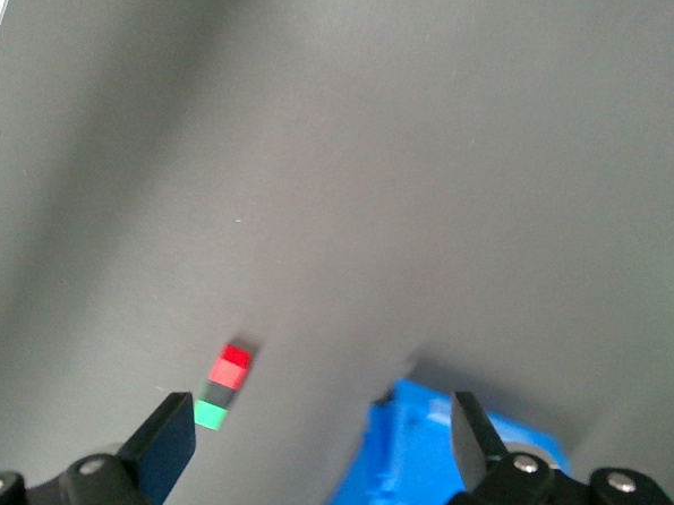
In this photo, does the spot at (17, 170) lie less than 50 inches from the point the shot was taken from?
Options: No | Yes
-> Yes
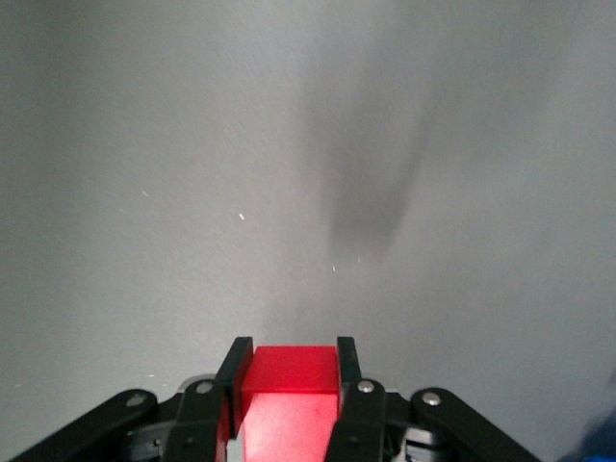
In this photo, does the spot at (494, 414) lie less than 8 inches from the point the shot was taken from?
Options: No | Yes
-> No
